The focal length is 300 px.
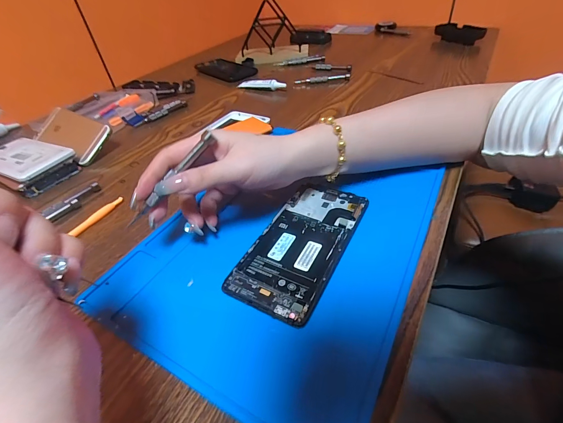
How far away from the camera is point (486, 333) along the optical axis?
505 millimetres

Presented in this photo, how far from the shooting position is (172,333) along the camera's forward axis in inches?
8.44

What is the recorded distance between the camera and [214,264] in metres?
0.26

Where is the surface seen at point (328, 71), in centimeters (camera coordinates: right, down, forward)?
(9.6, -28.4, 61.5)

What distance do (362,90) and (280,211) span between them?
0.35m

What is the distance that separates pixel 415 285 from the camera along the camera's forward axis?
22.7 cm

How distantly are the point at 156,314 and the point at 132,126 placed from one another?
14.97 inches

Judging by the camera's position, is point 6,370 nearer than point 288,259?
Yes

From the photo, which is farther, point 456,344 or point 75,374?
point 456,344

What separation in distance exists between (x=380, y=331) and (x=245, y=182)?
145 mm

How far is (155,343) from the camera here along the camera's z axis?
209 mm

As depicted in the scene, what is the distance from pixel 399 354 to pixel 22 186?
447 millimetres

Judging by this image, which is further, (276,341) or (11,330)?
(276,341)

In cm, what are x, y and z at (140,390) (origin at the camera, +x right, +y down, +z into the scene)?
(-8.9, 11.3, 19.0)

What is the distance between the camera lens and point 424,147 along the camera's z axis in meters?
0.31

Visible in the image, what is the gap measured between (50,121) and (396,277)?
532 mm

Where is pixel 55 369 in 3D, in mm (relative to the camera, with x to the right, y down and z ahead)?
(-75, 52, 100)

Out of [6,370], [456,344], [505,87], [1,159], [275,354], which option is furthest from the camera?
[456,344]

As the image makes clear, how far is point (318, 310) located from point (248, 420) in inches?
3.10

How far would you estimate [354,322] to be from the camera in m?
0.21

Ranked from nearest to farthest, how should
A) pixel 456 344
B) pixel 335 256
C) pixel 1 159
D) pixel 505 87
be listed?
pixel 335 256
pixel 505 87
pixel 1 159
pixel 456 344

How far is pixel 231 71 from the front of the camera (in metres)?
0.67

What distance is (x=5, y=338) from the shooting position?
9.0 centimetres
